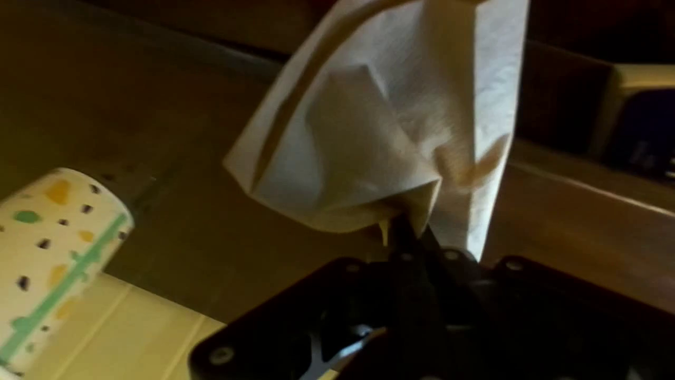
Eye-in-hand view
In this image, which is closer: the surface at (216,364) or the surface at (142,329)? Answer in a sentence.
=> Between the surface at (216,364) and the surface at (142,329), the one that comes first in depth is the surface at (216,364).
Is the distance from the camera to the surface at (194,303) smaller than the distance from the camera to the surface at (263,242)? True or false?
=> false
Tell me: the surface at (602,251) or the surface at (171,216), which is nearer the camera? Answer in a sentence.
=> Of the two, the surface at (602,251) and the surface at (171,216), the one nearest the camera is the surface at (602,251).
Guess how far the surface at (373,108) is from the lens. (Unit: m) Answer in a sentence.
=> As far as I can tell, the surface at (373,108) is 0.140 meters from the camera.
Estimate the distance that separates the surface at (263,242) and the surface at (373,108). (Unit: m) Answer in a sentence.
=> Between the surface at (263,242) and the surface at (373,108), the distance is 0.135 meters.
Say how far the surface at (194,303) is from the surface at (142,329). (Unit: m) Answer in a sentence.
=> From the surface at (194,303) to the surface at (142,329) it is 0.054 meters.
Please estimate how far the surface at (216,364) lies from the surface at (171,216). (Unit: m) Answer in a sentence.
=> The straight-line distance between the surface at (216,364) and the surface at (171,216) is 0.199 meters.
